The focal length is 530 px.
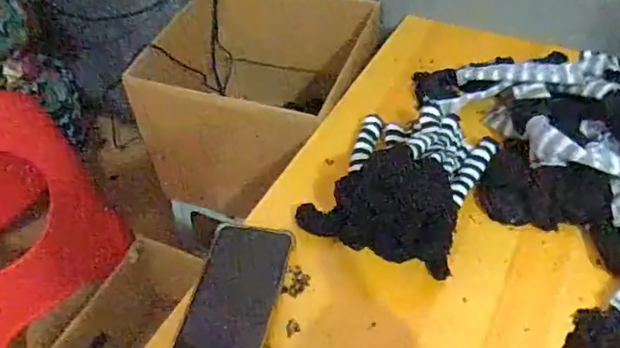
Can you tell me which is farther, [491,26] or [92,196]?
[92,196]

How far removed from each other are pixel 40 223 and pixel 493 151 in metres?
0.662

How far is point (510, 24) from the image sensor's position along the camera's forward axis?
730 mm

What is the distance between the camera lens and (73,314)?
0.855 m

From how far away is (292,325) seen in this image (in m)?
0.459

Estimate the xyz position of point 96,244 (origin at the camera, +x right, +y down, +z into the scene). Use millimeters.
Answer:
(-353, 116, 882)

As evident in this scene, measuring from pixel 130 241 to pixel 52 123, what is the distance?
0.240 metres

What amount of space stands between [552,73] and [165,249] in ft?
2.279

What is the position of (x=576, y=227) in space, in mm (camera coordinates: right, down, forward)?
(253, 51, 506)

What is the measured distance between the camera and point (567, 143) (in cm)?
50.5

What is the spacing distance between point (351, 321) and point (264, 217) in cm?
13.7

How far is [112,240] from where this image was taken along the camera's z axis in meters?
0.901

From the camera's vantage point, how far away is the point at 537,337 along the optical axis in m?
0.436

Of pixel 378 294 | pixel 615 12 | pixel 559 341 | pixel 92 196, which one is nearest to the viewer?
pixel 559 341

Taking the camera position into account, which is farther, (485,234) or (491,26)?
(491,26)

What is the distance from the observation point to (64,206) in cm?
82.8

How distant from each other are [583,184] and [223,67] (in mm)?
642

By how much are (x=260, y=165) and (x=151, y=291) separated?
12.34 inches

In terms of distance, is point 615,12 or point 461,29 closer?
point 615,12

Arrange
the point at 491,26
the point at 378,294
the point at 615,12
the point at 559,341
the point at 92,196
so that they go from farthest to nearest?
the point at 92,196 → the point at 491,26 → the point at 615,12 → the point at 378,294 → the point at 559,341

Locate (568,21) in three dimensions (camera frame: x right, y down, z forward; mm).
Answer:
(338, -200, 697)

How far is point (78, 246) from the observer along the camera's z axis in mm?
858

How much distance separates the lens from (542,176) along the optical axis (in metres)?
0.528
